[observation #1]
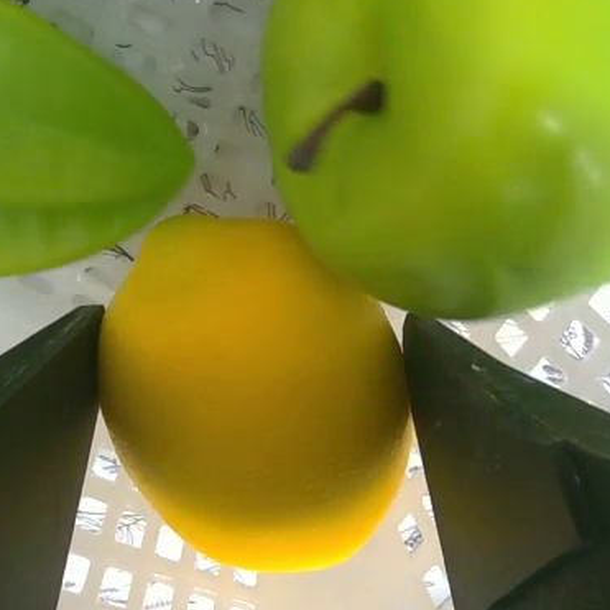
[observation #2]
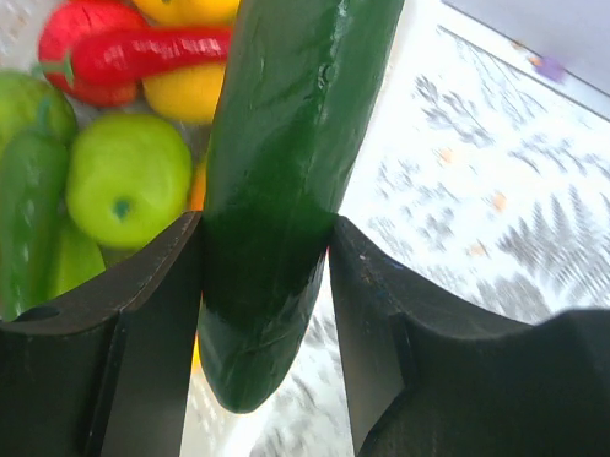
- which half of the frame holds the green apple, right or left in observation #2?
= left
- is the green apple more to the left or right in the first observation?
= right
